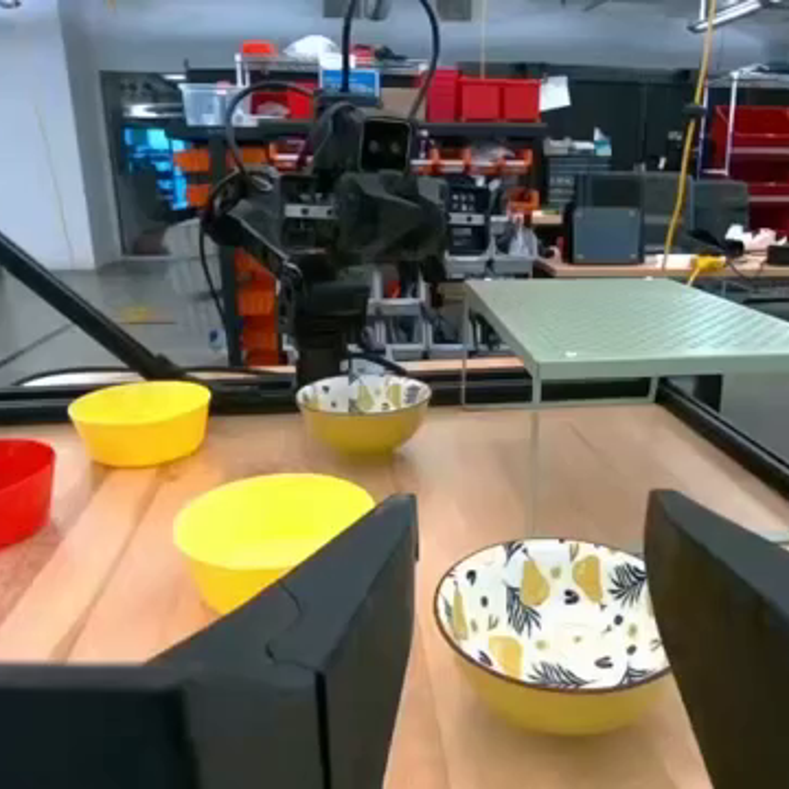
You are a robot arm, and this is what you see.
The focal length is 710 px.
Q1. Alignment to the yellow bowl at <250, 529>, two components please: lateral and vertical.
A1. Left: 0.148 m; down: 0.193 m

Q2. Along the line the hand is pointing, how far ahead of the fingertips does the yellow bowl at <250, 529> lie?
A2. Around 0.317 m

